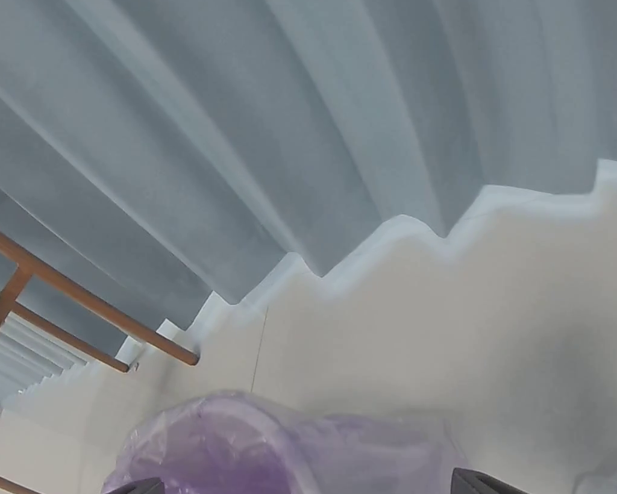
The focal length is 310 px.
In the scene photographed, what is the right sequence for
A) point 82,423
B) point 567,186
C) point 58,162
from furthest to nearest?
1. point 82,423
2. point 58,162
3. point 567,186

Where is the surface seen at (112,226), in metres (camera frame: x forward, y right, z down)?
(0.564, -0.383, -0.057)

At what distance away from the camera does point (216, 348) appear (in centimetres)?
61.8

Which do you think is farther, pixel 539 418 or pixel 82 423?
pixel 82 423

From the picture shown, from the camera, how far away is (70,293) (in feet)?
1.52

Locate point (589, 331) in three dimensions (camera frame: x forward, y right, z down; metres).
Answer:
(0.274, 0.328, 0.076)

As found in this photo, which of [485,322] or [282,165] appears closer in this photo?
[485,322]

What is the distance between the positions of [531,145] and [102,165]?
61.7 cm

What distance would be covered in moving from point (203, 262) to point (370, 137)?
350 mm

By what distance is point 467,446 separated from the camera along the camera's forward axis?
10.39 inches

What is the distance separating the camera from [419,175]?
16.25 inches

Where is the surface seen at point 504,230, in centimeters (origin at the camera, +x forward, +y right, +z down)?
(44.2, 30.0, -3.8)

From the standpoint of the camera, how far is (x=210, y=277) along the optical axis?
22.48 inches

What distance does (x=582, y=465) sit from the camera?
0.613 feet

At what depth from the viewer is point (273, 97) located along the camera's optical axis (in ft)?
1.32

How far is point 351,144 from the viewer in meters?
0.47

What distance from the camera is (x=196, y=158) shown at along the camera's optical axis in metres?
0.51

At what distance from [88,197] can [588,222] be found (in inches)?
32.87

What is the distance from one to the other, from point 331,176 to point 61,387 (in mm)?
1411

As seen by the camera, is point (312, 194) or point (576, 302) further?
point (312, 194)

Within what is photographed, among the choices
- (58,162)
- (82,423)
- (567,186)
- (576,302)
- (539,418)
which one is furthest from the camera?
(82,423)

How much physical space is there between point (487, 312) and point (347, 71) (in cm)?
34.9

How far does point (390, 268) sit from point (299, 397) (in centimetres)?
25.6
